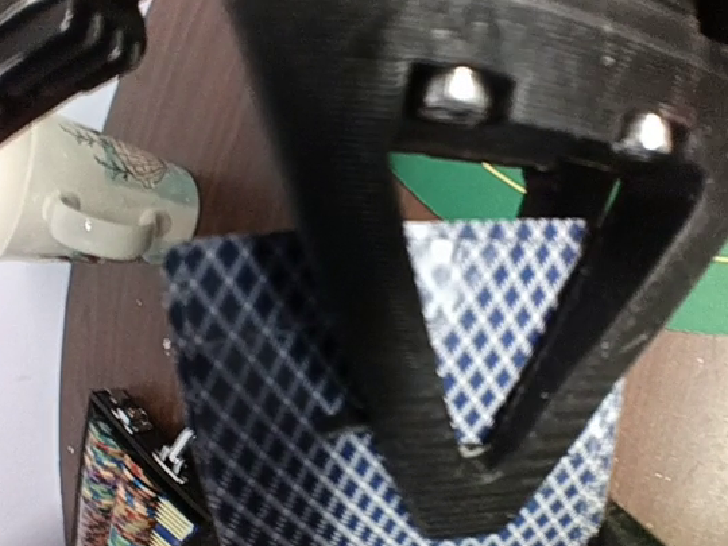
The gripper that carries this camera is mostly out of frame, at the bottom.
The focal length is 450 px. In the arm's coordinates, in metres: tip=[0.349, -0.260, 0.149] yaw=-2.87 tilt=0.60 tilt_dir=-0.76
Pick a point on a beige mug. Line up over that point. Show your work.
Beige mug: pixel (69, 193)
Where the gripper would land: (422, 525)
Offset right in the picture ~ -0.203 m
Offset up in the picture ~ 0.111 m
Picture right, in the arm's axes = (cos(yaw), sin(yaw)) = (cos(-2.87), sin(-2.87)) = (-0.963, -0.268)
Picture up, in the arm's axes = (-sin(yaw), cos(yaw)) = (0.268, -0.963)
Move = offset right * picture right + offset up * picture up = -0.203 * (-0.963, -0.268) + 0.111 * (0.268, -0.963) = (0.225, -0.052) m
Target = tip + move = (0.349, -0.260) + (0.225, -0.052) = (0.574, -0.312) m
Distance to move = sqrt(0.225**2 + (-0.052)**2) = 0.231 m
Already lined up (within 0.02 m)? 0.231 >= 0.02, so no
